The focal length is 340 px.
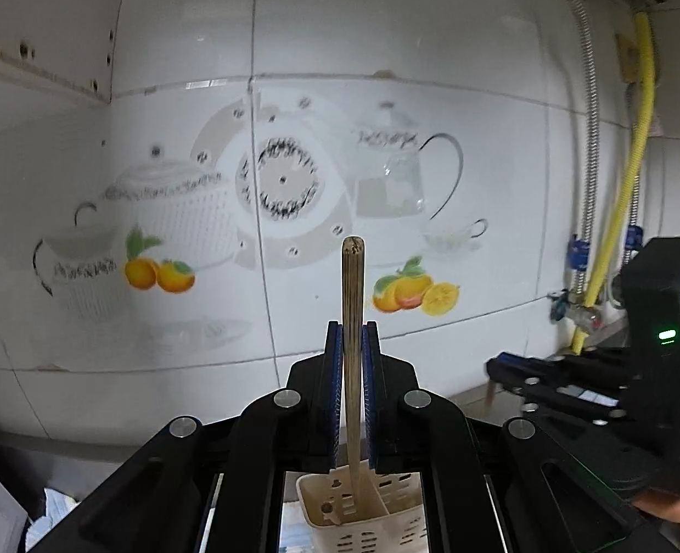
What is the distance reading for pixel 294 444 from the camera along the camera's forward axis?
0.072 metres

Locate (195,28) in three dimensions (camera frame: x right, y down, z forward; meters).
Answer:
(-0.122, -0.197, 0.202)

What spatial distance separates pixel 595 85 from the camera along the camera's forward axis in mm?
256

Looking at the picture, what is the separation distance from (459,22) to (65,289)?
46.2 cm

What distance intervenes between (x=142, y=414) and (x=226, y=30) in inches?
14.92

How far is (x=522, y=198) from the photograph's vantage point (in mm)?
336

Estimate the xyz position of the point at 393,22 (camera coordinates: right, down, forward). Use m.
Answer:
(0.047, -0.229, 0.240)

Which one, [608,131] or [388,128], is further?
[608,131]

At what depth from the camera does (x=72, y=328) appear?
25.0 cm

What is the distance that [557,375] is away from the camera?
176mm

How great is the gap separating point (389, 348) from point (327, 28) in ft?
1.030

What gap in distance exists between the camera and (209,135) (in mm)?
237

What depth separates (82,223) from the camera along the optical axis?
22.7 cm

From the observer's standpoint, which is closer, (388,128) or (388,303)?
(388,128)

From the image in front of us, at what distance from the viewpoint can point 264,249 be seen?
11.00 inches

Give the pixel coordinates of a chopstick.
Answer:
(350,286)

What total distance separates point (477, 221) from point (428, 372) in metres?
0.180

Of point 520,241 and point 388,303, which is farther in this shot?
point 520,241
